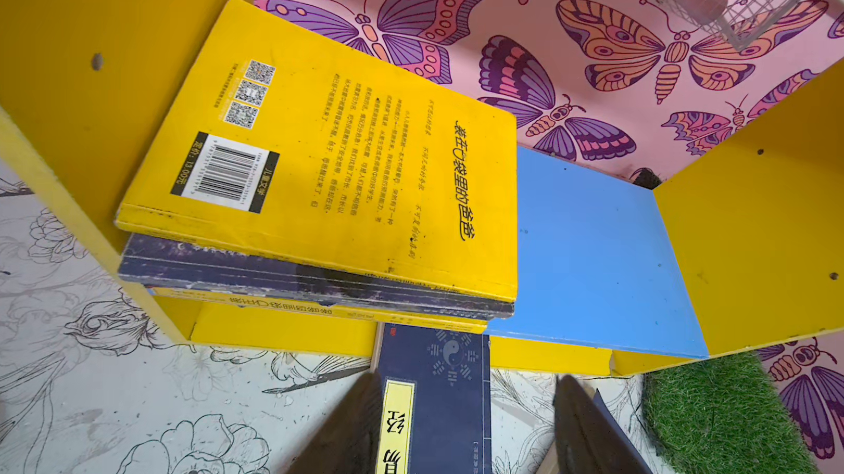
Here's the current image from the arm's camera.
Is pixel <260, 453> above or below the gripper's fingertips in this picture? In the picture, pixel <260, 453> is below the gripper's fingertips.
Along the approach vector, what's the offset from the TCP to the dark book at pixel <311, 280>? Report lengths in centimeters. 8.5 cm ahead.
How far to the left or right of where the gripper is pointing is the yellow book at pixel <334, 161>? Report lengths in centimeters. About 7.9 cm to the left, I think.
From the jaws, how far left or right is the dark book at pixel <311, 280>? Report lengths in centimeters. It comes to 8.4 cm to the left.
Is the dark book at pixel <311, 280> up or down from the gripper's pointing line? You'd move down.
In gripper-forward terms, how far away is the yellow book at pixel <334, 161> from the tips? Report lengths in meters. Roughly 0.129 m ahead of the tips.
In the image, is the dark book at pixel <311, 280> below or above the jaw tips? The dark book at pixel <311, 280> appears above the jaw tips in the image.
